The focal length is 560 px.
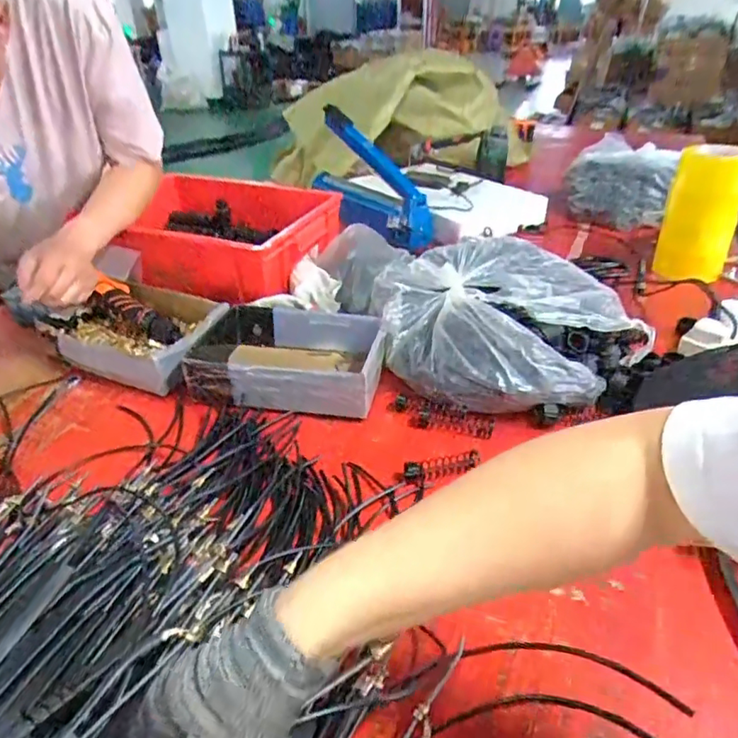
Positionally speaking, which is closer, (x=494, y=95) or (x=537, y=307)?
(x=537, y=307)

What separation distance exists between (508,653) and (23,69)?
97.1 cm

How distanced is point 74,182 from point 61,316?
234 mm

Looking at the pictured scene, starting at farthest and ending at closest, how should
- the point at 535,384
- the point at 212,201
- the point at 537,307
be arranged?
the point at 212,201 → the point at 537,307 → the point at 535,384

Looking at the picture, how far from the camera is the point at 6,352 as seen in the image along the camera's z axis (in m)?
0.866

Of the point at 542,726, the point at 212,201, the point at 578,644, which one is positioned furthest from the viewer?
the point at 212,201

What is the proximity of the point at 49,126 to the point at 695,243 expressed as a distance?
111.0cm

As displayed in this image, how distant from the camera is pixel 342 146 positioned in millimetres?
1370

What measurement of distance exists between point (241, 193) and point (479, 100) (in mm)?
863

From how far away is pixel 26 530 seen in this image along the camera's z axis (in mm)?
548

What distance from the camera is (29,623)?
1.392ft

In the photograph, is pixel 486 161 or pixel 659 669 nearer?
pixel 659 669

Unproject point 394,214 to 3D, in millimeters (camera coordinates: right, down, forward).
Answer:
(57, -337, 1219)

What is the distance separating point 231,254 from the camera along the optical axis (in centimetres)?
87.3

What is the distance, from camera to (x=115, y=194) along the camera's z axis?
3.178 ft

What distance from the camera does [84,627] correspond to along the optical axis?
1.395 ft

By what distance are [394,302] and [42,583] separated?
513 millimetres

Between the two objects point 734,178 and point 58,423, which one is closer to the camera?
point 58,423

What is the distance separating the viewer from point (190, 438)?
28.77 inches

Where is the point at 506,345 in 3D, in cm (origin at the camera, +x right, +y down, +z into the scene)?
(16.8, -2.9, 68.3)

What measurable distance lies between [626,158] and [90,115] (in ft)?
3.628

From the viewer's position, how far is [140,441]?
2.254 ft

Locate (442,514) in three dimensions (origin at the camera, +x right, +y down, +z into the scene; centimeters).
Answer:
(3.7, 7.4, 28.4)
